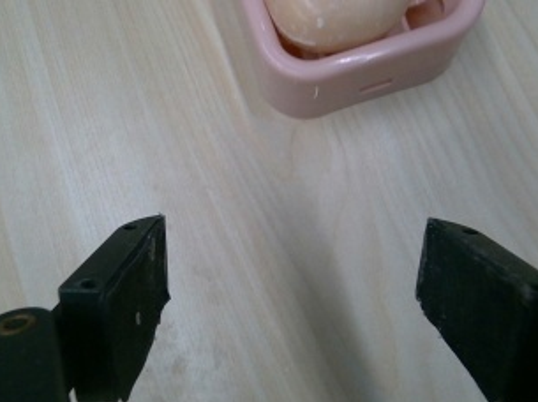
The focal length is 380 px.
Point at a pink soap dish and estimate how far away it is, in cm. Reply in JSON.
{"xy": [311, 87], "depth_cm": 14.0}
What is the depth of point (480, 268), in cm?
7.4
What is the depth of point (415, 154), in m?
0.16
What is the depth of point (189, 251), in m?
0.16
